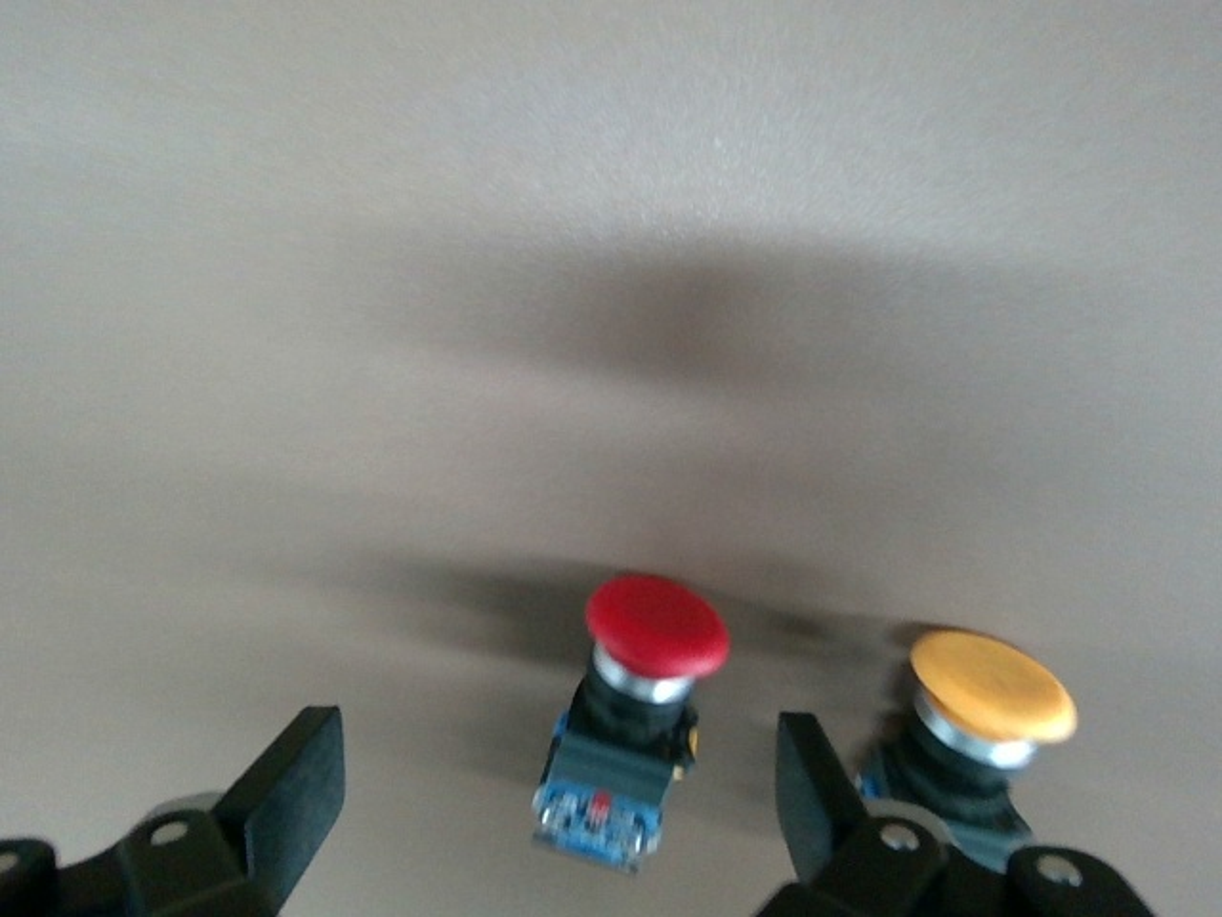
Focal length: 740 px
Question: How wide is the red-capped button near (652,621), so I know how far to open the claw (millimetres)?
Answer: 36

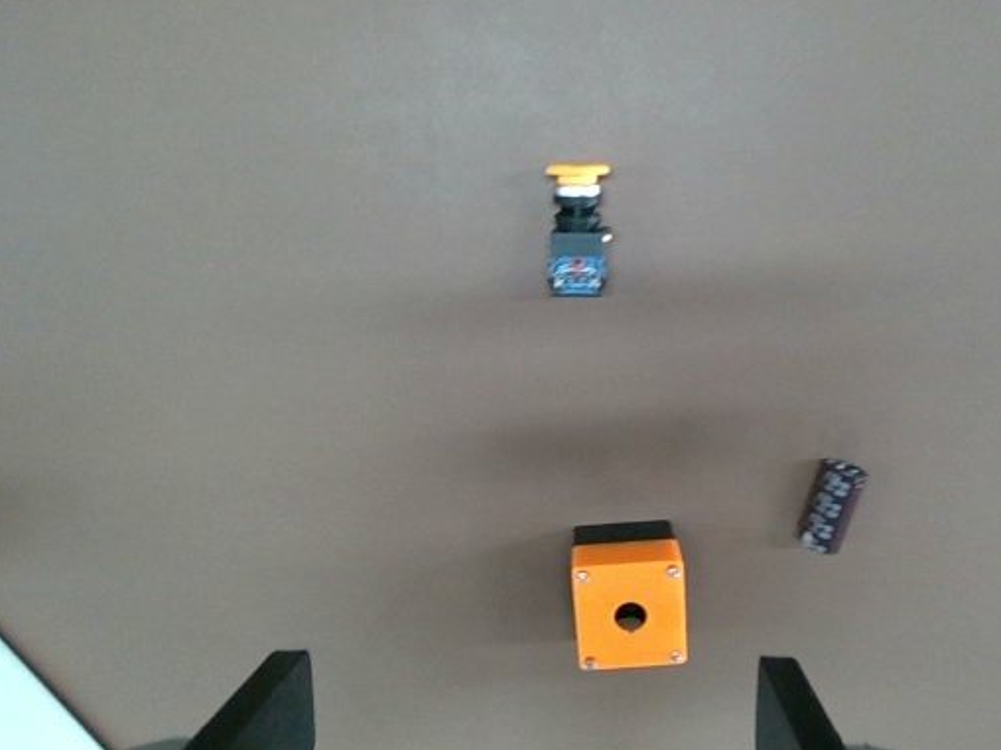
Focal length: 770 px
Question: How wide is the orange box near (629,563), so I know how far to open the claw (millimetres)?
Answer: 74

